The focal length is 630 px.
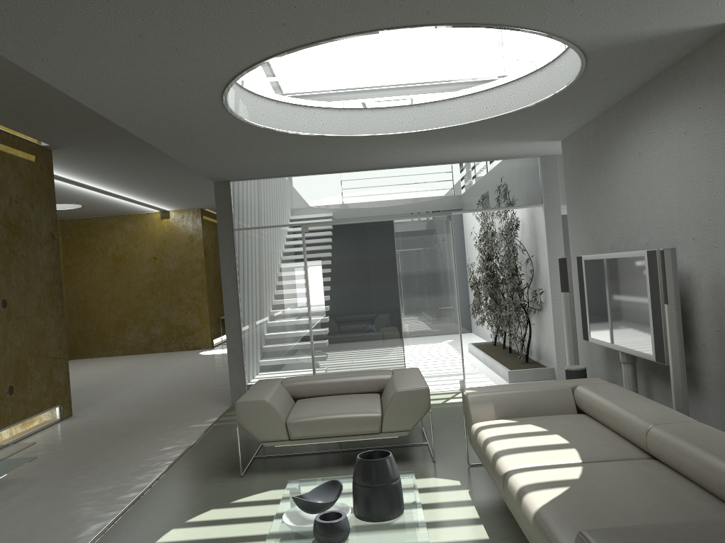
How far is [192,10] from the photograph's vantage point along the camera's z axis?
2818mm

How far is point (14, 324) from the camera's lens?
6651 millimetres

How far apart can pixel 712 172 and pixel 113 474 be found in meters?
4.89

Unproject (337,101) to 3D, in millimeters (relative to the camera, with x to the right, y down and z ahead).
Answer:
(-218, -1477, 5447)

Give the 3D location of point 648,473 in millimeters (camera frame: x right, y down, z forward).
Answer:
(1331, 942, 2926)

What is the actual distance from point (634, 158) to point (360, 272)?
3.44m

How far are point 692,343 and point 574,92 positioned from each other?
2.01 m

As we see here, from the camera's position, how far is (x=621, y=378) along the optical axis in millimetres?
5533

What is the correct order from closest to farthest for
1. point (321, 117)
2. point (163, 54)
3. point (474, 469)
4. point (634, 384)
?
1. point (163, 54)
2. point (474, 469)
3. point (634, 384)
4. point (321, 117)

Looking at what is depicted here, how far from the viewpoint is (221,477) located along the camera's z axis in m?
4.78

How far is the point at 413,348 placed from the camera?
7.44m

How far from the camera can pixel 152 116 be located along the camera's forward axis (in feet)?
14.7

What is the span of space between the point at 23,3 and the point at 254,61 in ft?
3.99

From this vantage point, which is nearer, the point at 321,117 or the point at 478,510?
the point at 478,510

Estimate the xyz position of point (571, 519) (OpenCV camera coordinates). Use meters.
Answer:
(0.83, 0.98, 2.48)

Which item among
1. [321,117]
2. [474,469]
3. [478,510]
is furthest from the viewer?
[321,117]

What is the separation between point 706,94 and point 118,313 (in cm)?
1351

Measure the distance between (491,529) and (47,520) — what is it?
9.46 ft

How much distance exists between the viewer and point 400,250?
744 centimetres

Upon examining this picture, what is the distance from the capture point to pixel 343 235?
7.45m

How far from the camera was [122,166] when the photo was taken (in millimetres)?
9130

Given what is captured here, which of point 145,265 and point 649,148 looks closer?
point 649,148
